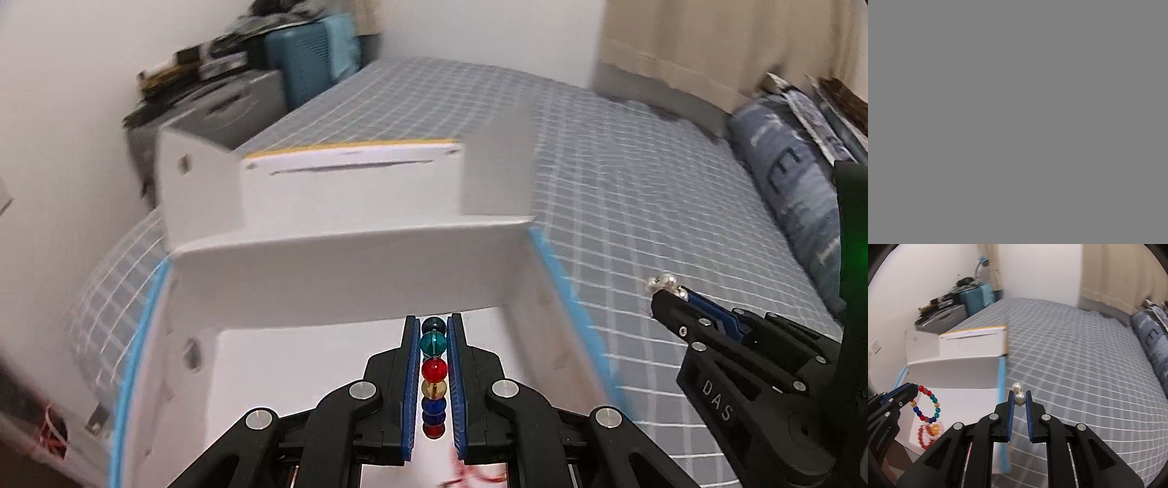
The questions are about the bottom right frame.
Which is the far one, the pearl earring near 1019,396 or the spot at 961,279?
The spot at 961,279.

Which object has the greater depth, the spot at 951,453 or the grey checked bed near 1074,366?
The grey checked bed near 1074,366.

From the camera, how far is the spot at 1083,307? Roughly is fine.
90 centimeters.

How far back from the lens is the spot at 1104,414? Roughly is fine.
25 centimeters.

Looking at this photo, is the spot at 1014,296 or the spot at 1048,279 farther from where the picture was taken?
The spot at 1014,296.

what is distance of the spot at 988,287 to the camera
Roughly is fine.
95 centimeters.

Judging from the image, how far is the spot at 988,287 from the pearl earring near 1019,396? Roughly is fine.
124 centimeters.

